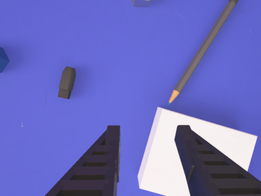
Seen from the camera, the plug at column 67, row 82 lies at a depth of 16.6 cm.
Seen from the camera, the box at column 165, row 157 lies at a depth of 15.5 cm.
Seen from the camera, pixel column 88, row 13 lies at a depth of 17.9 cm.
Seen from the camera, the pencil at column 203, row 49 lies at a depth of 17.4 cm.
Seen from the camera, pixel column 56, row 8 lies at a depth of 17.8 cm.
Seen from the camera, pixel column 160, row 118 lies at a depth of 15.5 cm.
A straight line from the pencil at column 203, row 49 to pixel column 200, row 6 would be 4.9 cm long.
